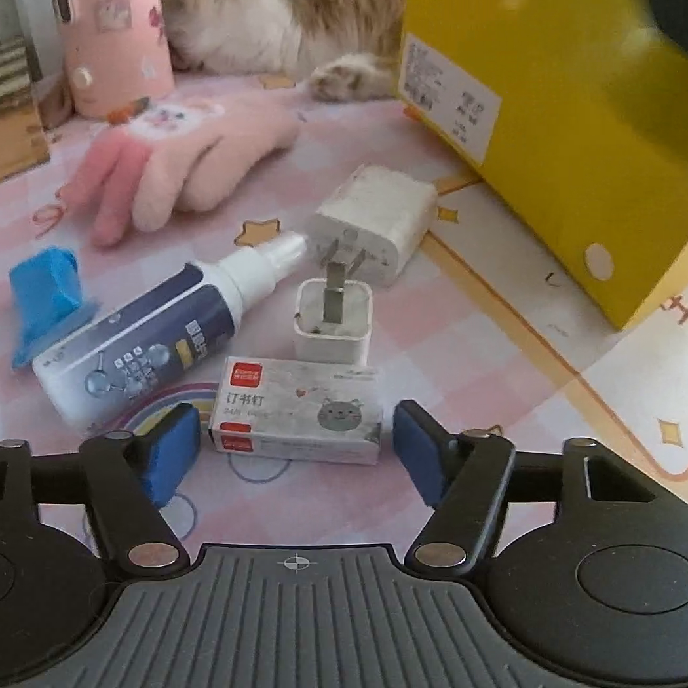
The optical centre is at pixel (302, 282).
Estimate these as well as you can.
**Relative to the camera, where is the spray bottle? Axes are x right, y down, z forward; units are centimetres.**
-5.1, 1.5, 15.6

**Using the camera axes x right, y down, z forward, what are the x, y, z coordinates of the pink glove in centimetres?**
-5.1, -6.2, 22.7

